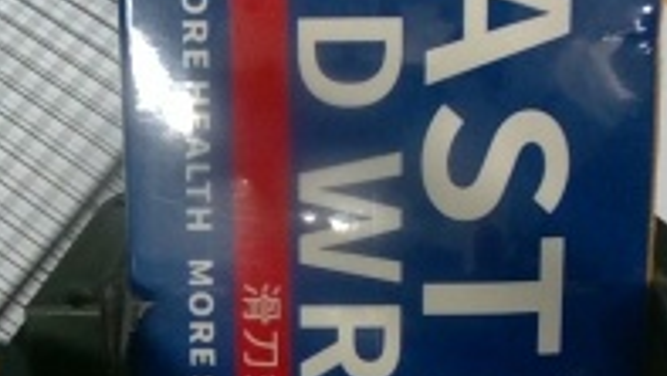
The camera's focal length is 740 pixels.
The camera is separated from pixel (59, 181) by 33.1 centimetres.
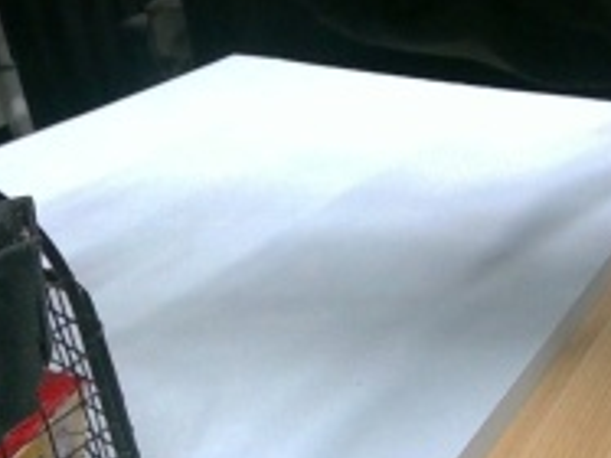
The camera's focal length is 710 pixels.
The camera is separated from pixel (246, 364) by 32.8 centimetres.
